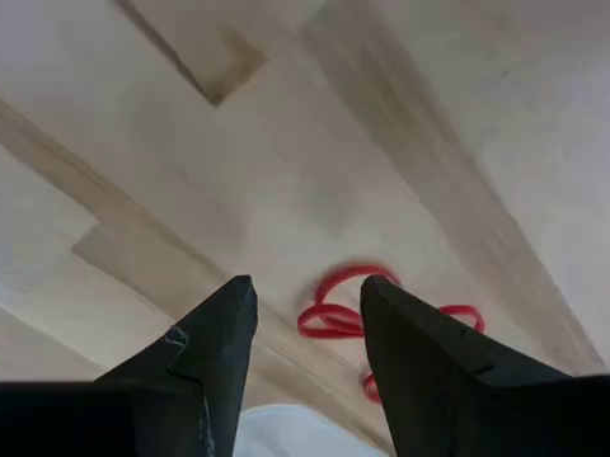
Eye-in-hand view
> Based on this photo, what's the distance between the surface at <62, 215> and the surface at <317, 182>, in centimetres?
7.1 cm
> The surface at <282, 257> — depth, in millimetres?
126 mm
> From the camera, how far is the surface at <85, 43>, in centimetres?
9.1 cm
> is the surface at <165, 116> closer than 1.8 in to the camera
No
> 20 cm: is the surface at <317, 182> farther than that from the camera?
No
